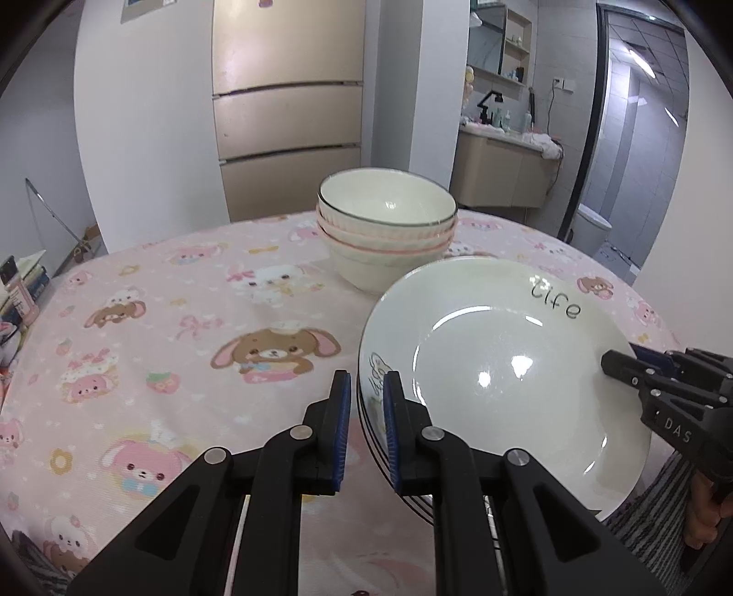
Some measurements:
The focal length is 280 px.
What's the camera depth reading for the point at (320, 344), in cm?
approximately 21.2 cm
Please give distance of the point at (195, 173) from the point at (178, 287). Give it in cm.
approximately 134.0 cm
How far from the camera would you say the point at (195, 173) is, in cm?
approximately 117.9 cm
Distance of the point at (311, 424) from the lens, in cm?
approximately 8.4 cm
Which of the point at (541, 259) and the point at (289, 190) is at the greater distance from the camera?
the point at (289, 190)
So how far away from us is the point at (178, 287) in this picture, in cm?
approximately 25.8 cm
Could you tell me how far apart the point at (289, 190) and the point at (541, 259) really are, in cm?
approximately 88.9 cm
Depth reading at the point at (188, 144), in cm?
approximately 105.4 cm
